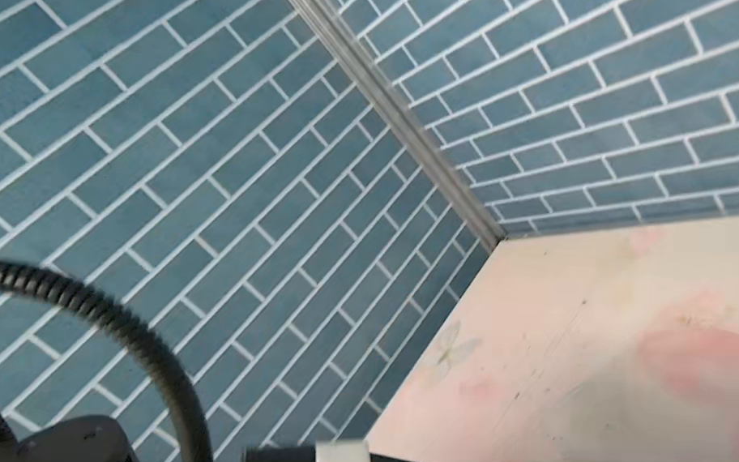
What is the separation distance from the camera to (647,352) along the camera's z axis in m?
0.502

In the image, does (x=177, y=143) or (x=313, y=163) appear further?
(x=313, y=163)

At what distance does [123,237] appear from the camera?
75.4cm

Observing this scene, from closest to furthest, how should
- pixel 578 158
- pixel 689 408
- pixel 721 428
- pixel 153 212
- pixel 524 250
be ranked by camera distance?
pixel 721 428 → pixel 689 408 → pixel 578 158 → pixel 153 212 → pixel 524 250

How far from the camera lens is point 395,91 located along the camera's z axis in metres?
0.898

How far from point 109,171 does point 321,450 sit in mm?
625

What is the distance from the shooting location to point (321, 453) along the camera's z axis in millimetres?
212

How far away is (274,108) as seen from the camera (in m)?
0.844

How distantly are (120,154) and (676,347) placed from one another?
67.6 centimetres

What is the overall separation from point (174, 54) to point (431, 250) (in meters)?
0.450

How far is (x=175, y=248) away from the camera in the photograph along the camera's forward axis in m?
0.777

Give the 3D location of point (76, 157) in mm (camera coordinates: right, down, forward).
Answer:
(-322, -78, 743)

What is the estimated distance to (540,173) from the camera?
78.8 centimetres

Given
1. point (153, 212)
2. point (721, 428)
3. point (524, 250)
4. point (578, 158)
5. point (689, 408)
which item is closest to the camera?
point (721, 428)

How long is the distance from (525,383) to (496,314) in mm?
157

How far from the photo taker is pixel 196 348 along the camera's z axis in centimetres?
77.7

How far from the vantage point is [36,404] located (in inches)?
27.89

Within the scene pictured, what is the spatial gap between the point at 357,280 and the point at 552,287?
309mm

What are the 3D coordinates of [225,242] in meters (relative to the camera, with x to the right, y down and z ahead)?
(-0.177, 0.017, 0.801)

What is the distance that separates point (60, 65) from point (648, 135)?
691mm

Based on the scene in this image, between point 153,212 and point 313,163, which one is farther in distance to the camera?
point 313,163

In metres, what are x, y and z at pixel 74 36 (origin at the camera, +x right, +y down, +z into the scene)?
(-0.327, -0.212, 0.753)

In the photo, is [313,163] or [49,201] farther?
[313,163]
